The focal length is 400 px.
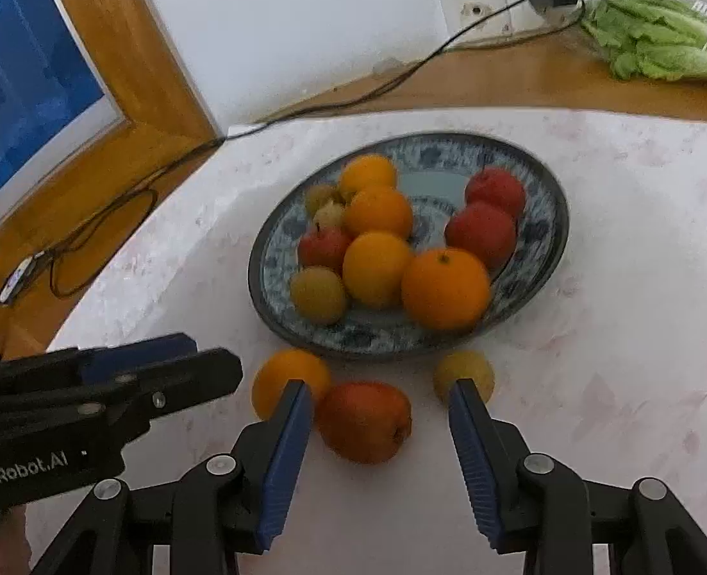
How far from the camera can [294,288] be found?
184mm

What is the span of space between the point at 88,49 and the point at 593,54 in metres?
0.592

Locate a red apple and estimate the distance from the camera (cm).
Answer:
[365, 420], 13.0 cm

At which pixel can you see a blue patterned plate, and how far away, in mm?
[549,191], 184 mm

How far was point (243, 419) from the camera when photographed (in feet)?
0.581

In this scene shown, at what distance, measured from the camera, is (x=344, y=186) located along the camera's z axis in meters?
0.226

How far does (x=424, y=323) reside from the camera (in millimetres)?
155

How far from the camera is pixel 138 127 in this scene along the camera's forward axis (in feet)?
1.428

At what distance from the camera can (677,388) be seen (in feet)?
0.369

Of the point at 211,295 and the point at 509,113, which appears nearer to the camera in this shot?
the point at 211,295

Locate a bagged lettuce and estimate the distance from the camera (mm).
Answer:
(665, 37), 240 mm

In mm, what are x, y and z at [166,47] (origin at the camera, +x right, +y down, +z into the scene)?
(-235, -291, 379)

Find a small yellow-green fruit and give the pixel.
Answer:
[464,371]

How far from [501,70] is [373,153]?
0.217 meters

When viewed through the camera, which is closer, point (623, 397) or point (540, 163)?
point (623, 397)

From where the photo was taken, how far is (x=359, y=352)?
0.161m

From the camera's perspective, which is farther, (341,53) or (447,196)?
(341,53)

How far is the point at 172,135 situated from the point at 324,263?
0.396 metres

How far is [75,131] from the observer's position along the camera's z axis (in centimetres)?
49.8

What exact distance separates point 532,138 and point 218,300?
24.4 centimetres

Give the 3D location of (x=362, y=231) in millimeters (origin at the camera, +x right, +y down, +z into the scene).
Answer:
(4, -28, 195)
